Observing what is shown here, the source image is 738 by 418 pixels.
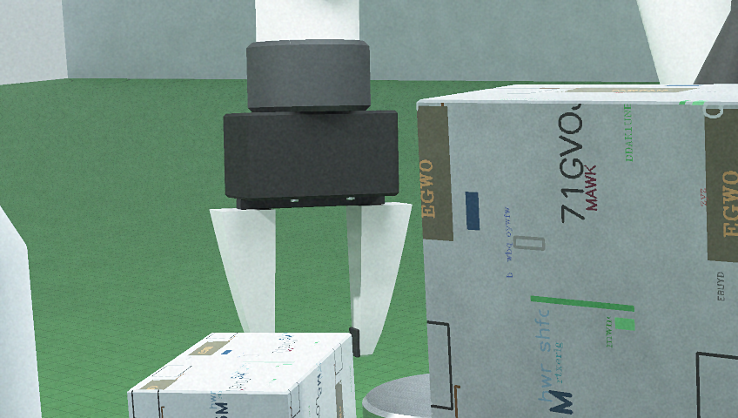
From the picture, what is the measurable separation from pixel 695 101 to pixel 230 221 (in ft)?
1.634

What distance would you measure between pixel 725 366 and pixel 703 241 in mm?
34

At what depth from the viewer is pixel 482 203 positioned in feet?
1.524

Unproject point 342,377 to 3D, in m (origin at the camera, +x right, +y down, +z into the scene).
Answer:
(-0.010, 0.066, 0.614)

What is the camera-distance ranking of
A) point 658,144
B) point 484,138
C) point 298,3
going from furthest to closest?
point 298,3
point 484,138
point 658,144

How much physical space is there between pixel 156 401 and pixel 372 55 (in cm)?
425.7

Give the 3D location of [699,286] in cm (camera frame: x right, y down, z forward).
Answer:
(9.0, 2.1, 42.4)

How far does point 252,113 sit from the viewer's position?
2.863 ft

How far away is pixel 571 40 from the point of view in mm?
4265

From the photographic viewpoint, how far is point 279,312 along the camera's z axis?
1.464m

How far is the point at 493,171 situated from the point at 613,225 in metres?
0.042

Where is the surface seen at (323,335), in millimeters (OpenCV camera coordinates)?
(-18, 51, 626)

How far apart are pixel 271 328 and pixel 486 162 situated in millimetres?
458

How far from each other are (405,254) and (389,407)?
41.17 inches

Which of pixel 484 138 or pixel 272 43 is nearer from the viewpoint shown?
pixel 484 138

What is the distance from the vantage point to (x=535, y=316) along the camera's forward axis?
18.06 inches

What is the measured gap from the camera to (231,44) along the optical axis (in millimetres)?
5209

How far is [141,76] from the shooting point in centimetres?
555.6

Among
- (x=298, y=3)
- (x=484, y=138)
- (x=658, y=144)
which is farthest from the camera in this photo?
(x=298, y=3)

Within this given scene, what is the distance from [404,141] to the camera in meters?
2.939

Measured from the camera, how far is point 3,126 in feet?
12.384

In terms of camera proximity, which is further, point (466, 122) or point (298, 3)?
point (298, 3)

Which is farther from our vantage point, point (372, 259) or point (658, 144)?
point (372, 259)
